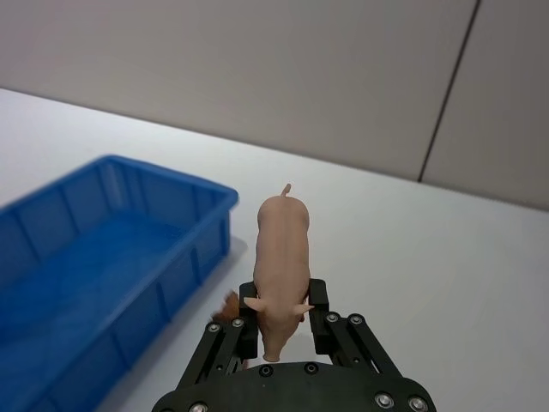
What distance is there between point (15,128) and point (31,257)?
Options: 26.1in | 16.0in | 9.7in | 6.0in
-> 16.0in
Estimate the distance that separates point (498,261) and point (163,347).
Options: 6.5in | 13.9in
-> 13.9in
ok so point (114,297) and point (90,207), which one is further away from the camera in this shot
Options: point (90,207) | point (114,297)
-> point (90,207)
